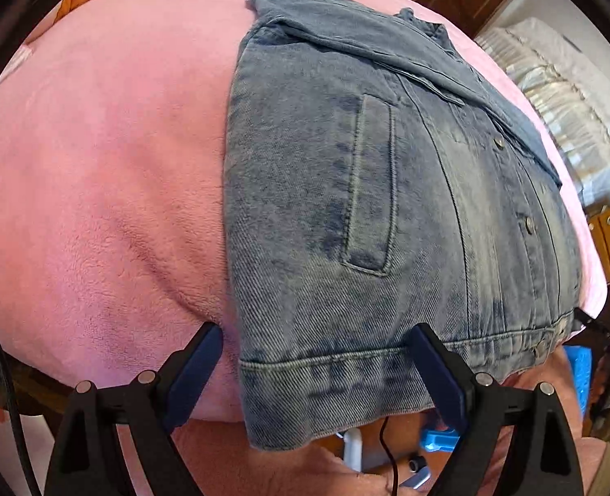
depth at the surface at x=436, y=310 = 5 inches
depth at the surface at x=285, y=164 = 5 inches
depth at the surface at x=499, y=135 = 9 inches
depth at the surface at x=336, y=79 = 6 inches
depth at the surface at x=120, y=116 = 4 inches
